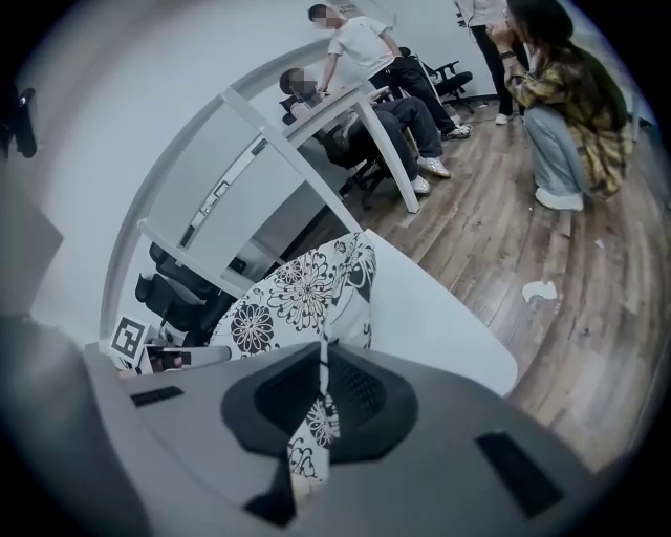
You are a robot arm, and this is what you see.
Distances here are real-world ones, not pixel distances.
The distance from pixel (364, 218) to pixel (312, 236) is fifty-seven centimetres.
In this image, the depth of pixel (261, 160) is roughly twenty-four centimetres.
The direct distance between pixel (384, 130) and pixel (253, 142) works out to sixty-three centimetres.
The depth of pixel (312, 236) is one hundred fifty centimetres.
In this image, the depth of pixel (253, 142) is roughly twenty-two centimetres.
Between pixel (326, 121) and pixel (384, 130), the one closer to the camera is pixel (326, 121).
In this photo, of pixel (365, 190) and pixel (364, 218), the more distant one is pixel (365, 190).
